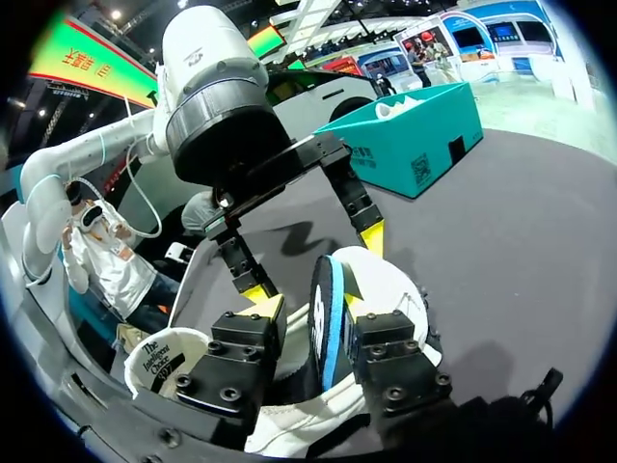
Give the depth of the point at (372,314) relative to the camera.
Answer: Close to 8.5 cm.
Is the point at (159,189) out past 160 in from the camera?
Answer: No.
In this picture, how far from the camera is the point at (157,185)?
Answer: It's roughly 199.8 cm from the lens.
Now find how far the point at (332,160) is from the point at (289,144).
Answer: That's roughly 3.3 cm.
